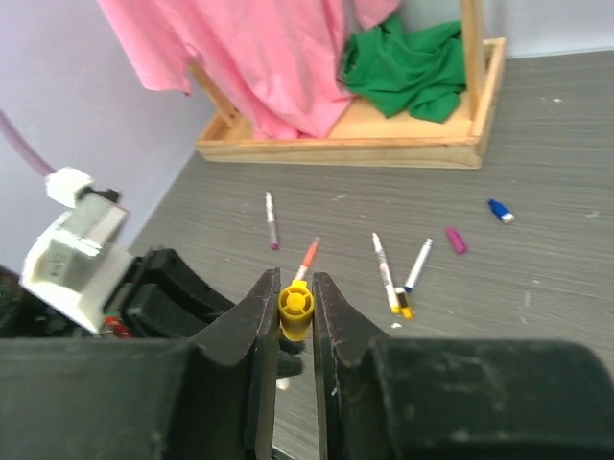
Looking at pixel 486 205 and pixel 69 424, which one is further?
pixel 486 205

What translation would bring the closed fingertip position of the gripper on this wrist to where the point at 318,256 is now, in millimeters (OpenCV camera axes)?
(27, 16, 433)

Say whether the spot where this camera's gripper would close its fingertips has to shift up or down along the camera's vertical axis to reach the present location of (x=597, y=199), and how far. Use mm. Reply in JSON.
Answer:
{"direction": "up", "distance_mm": 61}

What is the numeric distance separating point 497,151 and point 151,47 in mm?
520

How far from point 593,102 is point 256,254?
1.810 feet

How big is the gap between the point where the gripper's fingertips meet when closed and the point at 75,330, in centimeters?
18.0

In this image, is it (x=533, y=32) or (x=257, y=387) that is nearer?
(x=257, y=387)

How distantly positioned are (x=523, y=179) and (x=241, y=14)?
0.47 metres

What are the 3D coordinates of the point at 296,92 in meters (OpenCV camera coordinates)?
(-0.009, -0.252, 0.667)

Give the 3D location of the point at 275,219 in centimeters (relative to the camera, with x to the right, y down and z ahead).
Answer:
(-4.5, -2.5, 66.0)

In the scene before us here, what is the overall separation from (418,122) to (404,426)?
673mm

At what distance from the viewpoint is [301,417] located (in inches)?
18.18

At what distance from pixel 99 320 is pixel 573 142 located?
600mm

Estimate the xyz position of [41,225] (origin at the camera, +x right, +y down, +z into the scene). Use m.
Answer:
(-0.483, -0.016, 0.693)

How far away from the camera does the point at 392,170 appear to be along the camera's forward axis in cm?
61.6

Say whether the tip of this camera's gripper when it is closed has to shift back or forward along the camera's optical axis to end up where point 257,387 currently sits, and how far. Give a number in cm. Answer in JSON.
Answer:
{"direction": "back", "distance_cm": 7.8}

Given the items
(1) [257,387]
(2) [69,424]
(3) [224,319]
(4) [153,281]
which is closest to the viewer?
(2) [69,424]

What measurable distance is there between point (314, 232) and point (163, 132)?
483 millimetres

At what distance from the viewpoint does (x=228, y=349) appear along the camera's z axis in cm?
7.4

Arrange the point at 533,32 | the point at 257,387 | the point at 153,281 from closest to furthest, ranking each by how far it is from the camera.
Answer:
the point at 257,387 → the point at 153,281 → the point at 533,32

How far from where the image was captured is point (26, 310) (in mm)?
228

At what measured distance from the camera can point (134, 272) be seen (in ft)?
0.81

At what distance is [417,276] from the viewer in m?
0.50

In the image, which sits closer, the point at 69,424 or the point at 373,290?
the point at 69,424

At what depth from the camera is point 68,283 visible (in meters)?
0.20

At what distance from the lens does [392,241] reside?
54.5 cm

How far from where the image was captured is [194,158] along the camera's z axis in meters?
0.87
